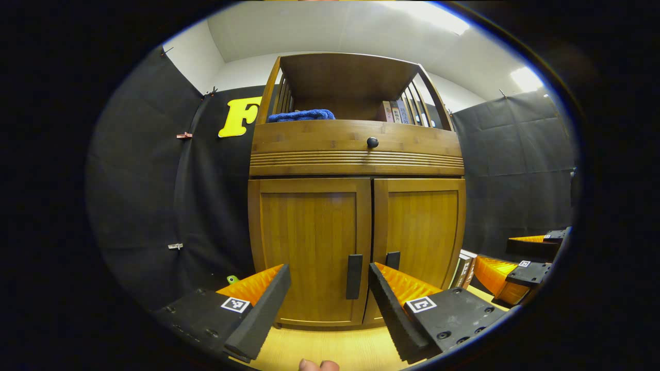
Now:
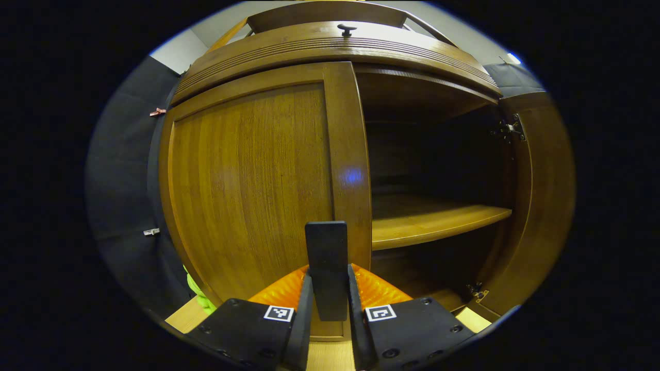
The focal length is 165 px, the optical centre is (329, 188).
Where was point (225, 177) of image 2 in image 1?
[305, 234]
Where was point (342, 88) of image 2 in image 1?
[364, 197]
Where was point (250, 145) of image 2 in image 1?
[320, 221]
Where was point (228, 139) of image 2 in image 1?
[307, 216]
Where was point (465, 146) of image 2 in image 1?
hidden
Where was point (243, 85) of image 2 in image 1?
[314, 186]
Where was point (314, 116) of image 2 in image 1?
[351, 211]
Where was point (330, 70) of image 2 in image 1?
[361, 185]
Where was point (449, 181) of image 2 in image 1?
hidden
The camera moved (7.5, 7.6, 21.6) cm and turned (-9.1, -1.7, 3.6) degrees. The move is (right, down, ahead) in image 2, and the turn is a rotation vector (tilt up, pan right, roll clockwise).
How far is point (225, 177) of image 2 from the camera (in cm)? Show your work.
Same point in image 1: (305, 234)
Lens distortion: too large to triangulate
Depth by eye ≈ 15.3 cm
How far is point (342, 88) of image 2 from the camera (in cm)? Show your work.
Same point in image 1: (364, 197)
Lens distortion: too large to triangulate
Depth by eye ≈ 13.9 cm
